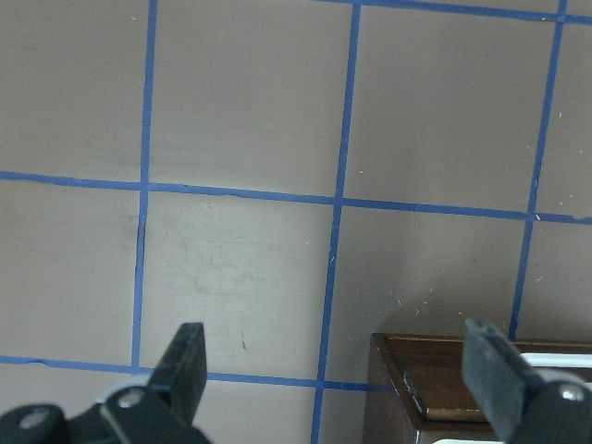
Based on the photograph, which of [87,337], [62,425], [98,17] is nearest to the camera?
[62,425]

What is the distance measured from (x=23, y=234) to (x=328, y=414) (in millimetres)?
446

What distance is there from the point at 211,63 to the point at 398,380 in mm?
409

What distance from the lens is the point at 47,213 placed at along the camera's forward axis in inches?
20.88

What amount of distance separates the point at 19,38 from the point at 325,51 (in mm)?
362

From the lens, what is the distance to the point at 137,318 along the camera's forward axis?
0.544 meters

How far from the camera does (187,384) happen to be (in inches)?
4.82

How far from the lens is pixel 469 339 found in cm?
13.7

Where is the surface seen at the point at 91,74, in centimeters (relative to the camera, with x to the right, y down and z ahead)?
(-25.3, -17.5, 51.4)

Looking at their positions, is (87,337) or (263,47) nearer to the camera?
(263,47)

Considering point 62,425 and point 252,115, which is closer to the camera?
point 62,425

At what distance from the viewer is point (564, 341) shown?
54.5cm

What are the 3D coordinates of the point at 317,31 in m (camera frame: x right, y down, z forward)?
(0.017, -0.224, 0.511)

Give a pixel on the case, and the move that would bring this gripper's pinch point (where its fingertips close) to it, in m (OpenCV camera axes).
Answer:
(444,389), offset (0.120, 0.119, 0.244)

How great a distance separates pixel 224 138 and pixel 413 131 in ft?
0.749

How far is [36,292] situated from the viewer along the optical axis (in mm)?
540

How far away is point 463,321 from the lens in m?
0.545

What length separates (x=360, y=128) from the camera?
0.522m
